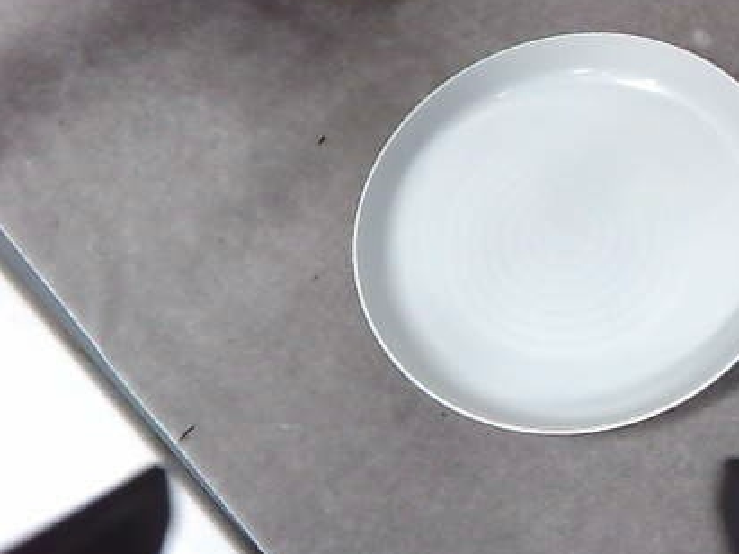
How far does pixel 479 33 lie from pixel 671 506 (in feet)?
0.81

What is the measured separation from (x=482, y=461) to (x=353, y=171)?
15.9 cm

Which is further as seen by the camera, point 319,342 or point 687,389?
point 319,342

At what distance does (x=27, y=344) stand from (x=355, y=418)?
187 millimetres

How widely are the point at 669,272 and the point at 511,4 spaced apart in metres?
0.17

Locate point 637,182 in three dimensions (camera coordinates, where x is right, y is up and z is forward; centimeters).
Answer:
(11.6, 4.1, 34.3)

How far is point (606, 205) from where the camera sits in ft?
1.13

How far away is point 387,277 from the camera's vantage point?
0.36 meters

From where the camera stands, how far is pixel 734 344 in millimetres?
294

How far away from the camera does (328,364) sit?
367 millimetres

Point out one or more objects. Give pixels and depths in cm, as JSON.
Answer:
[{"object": "plate", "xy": [578, 231], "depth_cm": 34.5}]

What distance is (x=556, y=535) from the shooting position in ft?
1.00

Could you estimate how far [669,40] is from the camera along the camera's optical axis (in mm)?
370

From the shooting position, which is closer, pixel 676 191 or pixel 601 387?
pixel 601 387

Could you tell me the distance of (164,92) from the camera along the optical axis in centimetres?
47.1

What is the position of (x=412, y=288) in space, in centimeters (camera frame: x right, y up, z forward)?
(1.9, -0.5, 36.0)

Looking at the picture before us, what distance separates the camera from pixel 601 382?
0.32 metres

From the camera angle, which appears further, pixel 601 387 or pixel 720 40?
pixel 720 40
